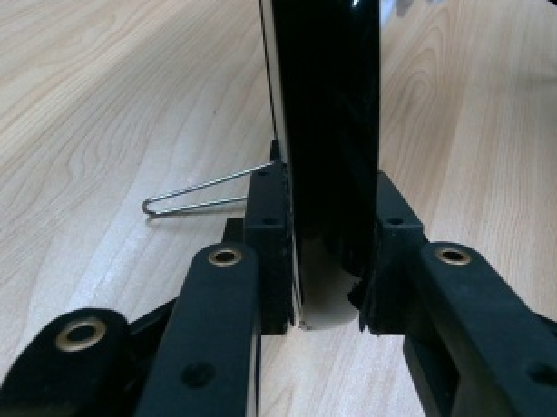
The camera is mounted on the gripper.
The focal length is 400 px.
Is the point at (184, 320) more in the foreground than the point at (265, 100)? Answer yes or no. Yes.
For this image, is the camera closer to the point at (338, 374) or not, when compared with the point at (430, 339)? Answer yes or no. No.
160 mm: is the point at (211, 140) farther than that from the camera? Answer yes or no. Yes.
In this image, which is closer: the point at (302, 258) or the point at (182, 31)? The point at (302, 258).
